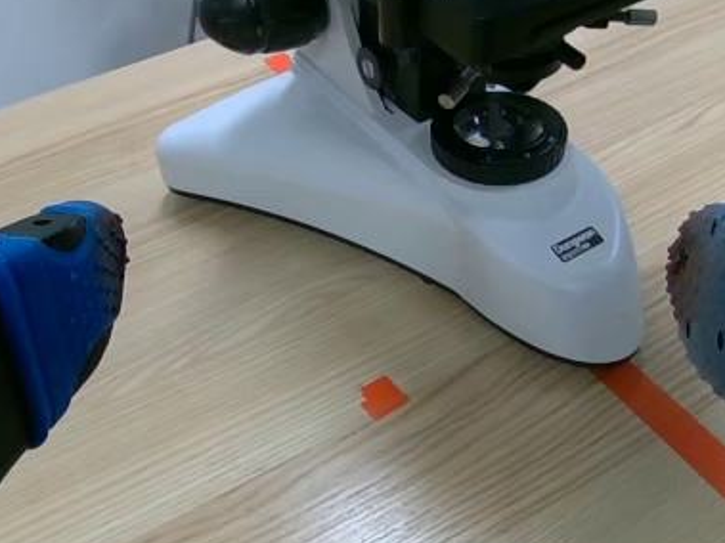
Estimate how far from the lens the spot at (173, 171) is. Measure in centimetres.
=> 44.9
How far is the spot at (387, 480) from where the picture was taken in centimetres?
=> 32.9
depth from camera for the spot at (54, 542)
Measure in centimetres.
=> 31.7
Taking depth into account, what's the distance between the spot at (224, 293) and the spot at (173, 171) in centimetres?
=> 8.9
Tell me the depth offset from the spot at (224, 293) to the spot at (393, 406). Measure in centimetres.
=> -6.0
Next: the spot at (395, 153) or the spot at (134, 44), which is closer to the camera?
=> spot at (395, 153)
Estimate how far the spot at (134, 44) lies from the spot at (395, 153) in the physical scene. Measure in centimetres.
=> 139.3
